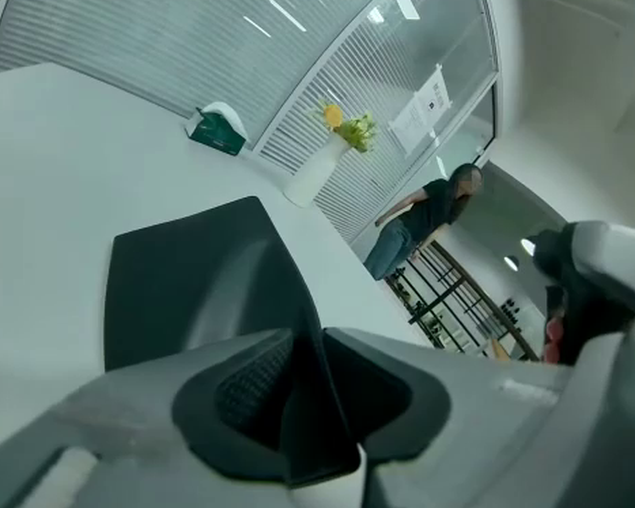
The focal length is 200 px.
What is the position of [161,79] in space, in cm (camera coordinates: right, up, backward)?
(-46.8, 51.1, -37.6)

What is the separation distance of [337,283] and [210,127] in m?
0.493

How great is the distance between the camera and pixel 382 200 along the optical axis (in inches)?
55.63

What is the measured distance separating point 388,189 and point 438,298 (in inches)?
57.06

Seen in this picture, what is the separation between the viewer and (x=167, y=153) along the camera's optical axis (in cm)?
30.3

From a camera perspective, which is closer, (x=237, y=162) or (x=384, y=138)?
(x=237, y=162)

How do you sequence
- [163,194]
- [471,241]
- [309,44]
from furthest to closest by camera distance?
[471,241] → [309,44] → [163,194]

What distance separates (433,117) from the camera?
3.298ft

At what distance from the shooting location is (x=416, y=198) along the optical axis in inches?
63.05

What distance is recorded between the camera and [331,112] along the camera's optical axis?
1.448 feet

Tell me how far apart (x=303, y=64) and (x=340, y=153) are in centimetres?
40.5

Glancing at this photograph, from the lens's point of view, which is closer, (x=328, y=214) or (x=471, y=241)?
(x=328, y=214)

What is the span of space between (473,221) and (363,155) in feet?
12.268

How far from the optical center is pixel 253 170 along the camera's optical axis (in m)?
0.551

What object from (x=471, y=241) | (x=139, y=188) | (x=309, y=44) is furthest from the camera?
(x=471, y=241)

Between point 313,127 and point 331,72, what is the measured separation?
230mm

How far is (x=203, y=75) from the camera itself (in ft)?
1.416

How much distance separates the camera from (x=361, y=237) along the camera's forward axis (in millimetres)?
1646

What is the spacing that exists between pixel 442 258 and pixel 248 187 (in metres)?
2.398

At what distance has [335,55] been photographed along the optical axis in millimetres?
547

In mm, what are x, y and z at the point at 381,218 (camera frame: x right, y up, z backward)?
(491, 262, -1525)

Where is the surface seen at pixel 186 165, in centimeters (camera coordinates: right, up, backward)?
(-25.1, 16.5, -32.4)
